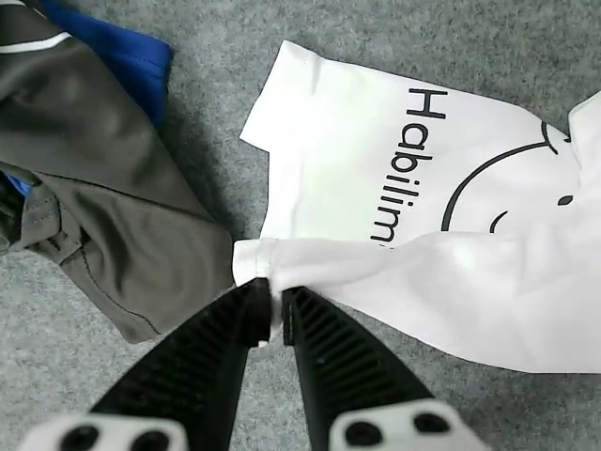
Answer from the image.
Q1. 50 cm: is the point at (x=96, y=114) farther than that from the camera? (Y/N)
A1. N

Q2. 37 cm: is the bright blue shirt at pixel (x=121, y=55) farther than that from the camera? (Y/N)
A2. N

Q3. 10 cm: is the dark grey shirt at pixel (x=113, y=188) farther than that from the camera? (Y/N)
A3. Y

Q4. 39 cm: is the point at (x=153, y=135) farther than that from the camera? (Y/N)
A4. N

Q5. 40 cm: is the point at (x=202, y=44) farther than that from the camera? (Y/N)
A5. N

